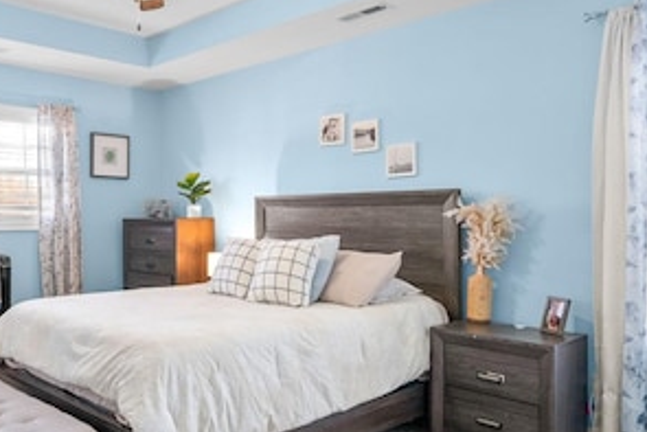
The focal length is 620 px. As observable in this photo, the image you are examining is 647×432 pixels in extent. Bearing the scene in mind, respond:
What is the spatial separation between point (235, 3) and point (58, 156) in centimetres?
201

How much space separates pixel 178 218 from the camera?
550 centimetres

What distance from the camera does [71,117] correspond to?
16.7 ft

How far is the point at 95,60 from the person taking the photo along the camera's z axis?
470 centimetres

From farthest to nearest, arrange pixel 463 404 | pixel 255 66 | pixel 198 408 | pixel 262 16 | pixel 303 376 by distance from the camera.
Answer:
pixel 255 66 → pixel 262 16 → pixel 463 404 → pixel 303 376 → pixel 198 408

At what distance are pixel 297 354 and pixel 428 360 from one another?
3.47 feet

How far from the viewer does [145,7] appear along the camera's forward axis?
3044 mm

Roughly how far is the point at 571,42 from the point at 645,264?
48.2 inches

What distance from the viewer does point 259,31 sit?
4.27 metres

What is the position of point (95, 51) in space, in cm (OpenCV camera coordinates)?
(-180, -129, 466)

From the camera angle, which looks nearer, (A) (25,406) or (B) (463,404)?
(A) (25,406)

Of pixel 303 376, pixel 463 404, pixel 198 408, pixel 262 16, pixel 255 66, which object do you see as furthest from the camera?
pixel 255 66

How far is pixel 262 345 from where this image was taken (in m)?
2.72

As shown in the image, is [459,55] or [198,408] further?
[459,55]

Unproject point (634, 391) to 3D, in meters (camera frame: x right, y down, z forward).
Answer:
(1.42, 0.83, 3.25)

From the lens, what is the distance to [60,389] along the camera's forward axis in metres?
2.73

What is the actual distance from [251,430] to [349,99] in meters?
2.68

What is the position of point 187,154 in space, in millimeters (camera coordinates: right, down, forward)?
(-1298, -574, 5704)

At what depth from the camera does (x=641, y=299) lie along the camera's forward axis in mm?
3249

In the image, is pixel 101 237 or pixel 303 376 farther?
pixel 101 237

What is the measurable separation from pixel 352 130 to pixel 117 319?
231 centimetres

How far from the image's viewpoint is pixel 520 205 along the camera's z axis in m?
3.79

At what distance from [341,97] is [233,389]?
2653mm
